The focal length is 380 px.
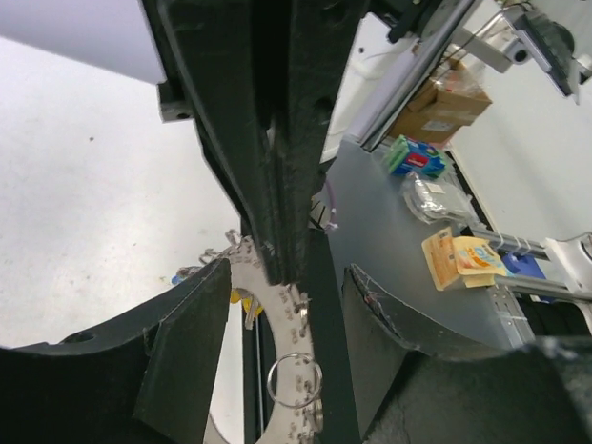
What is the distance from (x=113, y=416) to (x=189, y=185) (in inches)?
22.29

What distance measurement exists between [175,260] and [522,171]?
2429 mm

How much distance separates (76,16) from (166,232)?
1.465ft

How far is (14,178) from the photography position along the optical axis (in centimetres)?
48.1

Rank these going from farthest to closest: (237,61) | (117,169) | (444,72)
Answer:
(444,72) > (117,169) > (237,61)

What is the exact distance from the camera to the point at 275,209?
145mm

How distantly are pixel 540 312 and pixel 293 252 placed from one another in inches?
35.42

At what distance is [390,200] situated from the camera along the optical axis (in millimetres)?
823

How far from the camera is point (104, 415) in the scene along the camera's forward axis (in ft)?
0.194

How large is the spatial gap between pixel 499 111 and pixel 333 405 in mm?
2640

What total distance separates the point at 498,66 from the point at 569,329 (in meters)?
0.611

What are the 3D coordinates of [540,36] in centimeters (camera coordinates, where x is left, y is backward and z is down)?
(-37.4, -56.7, -28.3)

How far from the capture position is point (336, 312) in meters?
0.571

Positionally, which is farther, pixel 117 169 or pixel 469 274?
pixel 469 274

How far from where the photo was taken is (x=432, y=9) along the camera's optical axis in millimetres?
417

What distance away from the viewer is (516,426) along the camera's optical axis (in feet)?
0.113

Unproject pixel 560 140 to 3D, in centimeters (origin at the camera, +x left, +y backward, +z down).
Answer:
(-152.3, -213.5, -47.0)

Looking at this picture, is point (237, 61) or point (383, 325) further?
point (237, 61)

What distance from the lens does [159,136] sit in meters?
0.642

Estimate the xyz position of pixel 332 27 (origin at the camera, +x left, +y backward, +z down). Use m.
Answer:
(-0.011, -0.111, -0.058)

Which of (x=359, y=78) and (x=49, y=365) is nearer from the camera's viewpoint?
(x=49, y=365)

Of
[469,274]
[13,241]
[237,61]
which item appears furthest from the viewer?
[469,274]

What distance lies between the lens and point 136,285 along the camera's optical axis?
18.29 inches
